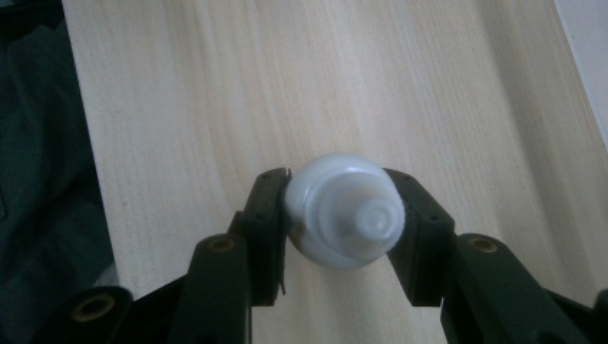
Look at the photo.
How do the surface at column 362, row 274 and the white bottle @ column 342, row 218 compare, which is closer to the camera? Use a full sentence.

Out of the surface at column 362, row 274 and the white bottle @ column 342, row 218, closest to the camera is the white bottle @ column 342, row 218.

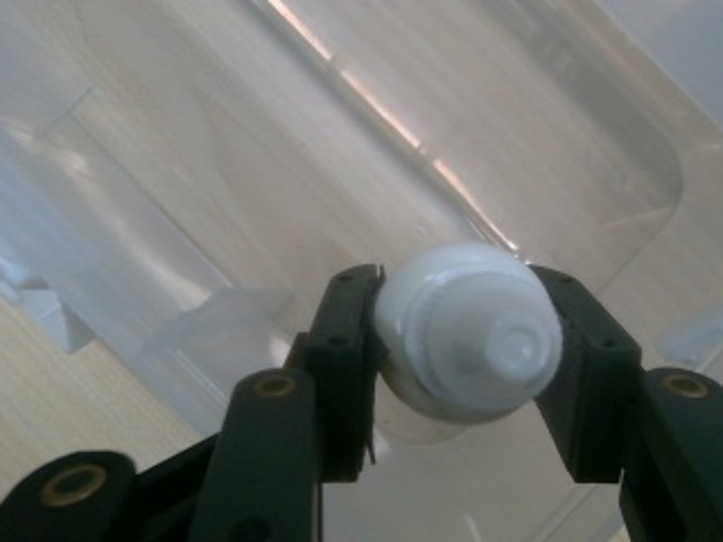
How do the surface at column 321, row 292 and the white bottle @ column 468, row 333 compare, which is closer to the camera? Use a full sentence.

Out of the surface at column 321, row 292 and the white bottle @ column 468, row 333, closest to the camera is the white bottle @ column 468, row 333.

